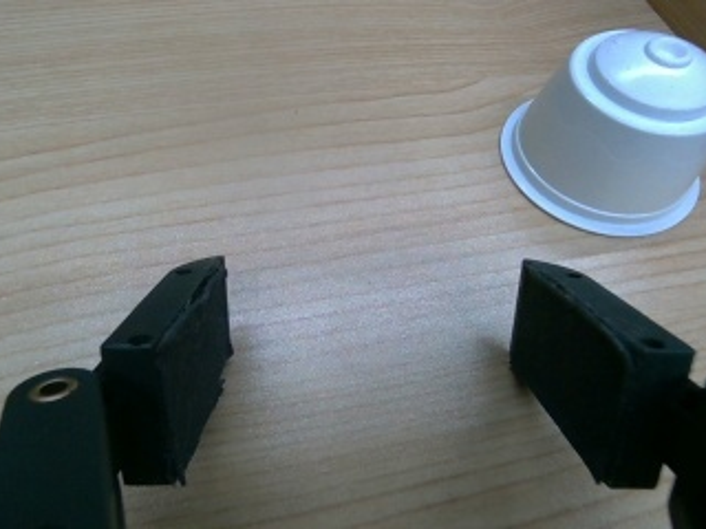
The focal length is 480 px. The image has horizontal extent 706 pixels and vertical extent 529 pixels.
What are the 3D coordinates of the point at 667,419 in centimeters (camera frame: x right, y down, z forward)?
(4.2, 2.1, 6.5)

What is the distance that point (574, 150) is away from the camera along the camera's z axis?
4.79 inches

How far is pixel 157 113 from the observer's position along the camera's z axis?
0.469 feet

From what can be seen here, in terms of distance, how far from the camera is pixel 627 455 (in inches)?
2.67

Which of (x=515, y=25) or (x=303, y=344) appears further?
(x=515, y=25)

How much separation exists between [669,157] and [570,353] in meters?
0.067

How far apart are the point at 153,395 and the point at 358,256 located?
0.223 feet

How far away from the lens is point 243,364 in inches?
4.18

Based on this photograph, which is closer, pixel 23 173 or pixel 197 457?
pixel 197 457

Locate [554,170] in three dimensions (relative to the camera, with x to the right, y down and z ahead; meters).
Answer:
(0.053, -0.025, 0.128)

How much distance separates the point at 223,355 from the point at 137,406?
0.100 ft

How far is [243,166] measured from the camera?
134 millimetres

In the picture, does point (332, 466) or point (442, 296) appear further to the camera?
point (442, 296)

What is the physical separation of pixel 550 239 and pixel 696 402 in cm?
6.8

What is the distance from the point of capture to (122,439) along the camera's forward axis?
64 mm

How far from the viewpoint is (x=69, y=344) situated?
0.106m

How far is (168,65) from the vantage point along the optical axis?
0.154 meters

